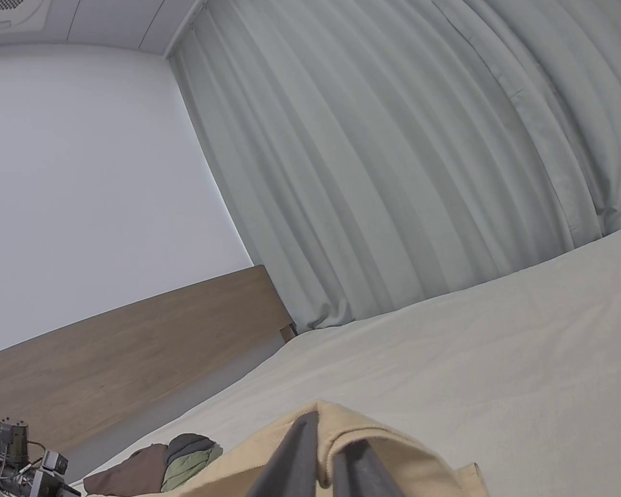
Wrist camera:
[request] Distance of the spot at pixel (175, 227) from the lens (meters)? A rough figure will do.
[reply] Roughly 1.26 meters
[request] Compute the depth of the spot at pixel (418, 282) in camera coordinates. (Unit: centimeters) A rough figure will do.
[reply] Roughly 101 centimeters
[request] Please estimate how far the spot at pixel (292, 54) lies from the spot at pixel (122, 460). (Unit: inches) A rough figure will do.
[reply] Roughly 71 inches
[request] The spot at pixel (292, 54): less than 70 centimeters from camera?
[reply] Nope
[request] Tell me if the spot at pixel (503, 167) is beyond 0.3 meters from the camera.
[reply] Yep
